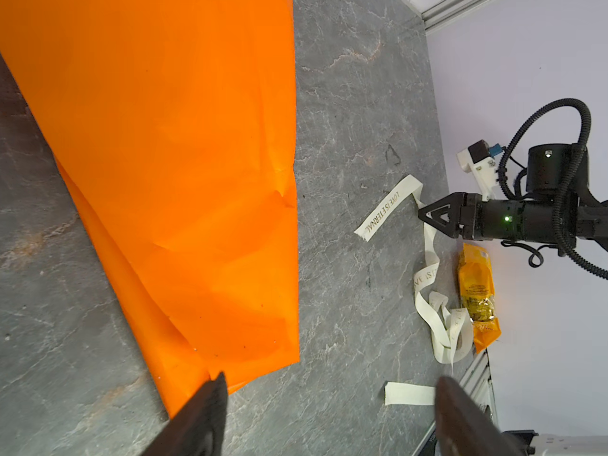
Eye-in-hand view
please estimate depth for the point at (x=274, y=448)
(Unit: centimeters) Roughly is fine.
around 30 cm
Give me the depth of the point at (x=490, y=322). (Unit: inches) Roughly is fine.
around 25 in
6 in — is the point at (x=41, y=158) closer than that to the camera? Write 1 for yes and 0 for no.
0
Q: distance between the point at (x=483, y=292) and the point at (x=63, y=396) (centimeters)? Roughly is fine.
around 65 cm
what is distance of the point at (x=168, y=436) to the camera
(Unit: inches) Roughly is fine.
around 3 in
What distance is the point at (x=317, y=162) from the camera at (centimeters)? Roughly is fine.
around 38 cm
